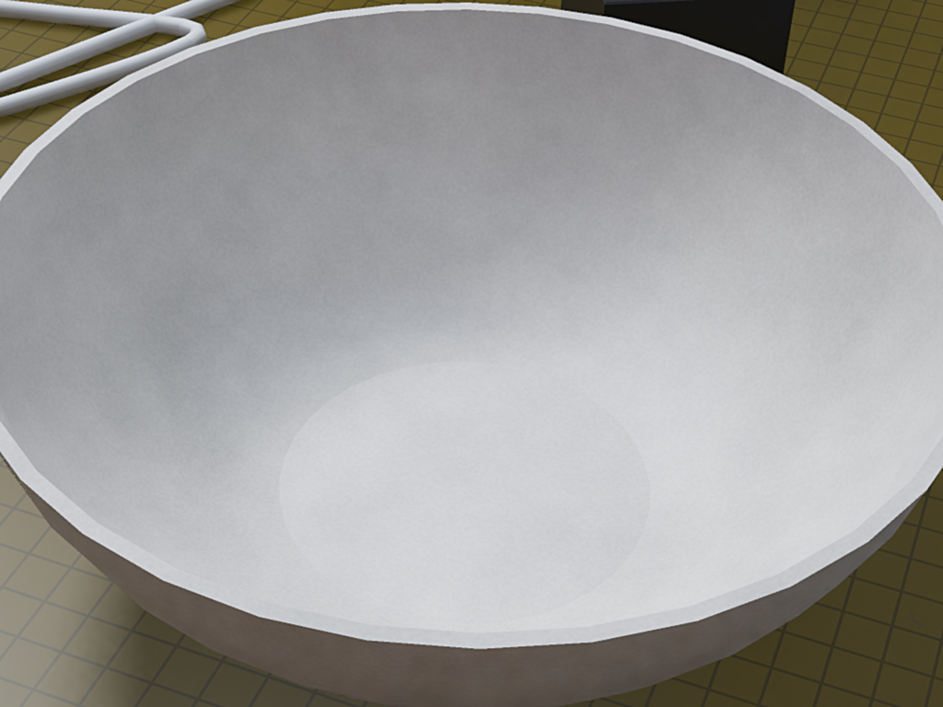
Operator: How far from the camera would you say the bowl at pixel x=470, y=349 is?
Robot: 40.2 centimetres
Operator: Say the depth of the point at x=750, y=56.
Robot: 45.3 centimetres
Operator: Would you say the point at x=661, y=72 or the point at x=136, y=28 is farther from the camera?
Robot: the point at x=136, y=28
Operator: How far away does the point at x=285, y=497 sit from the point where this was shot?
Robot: 36.5 centimetres
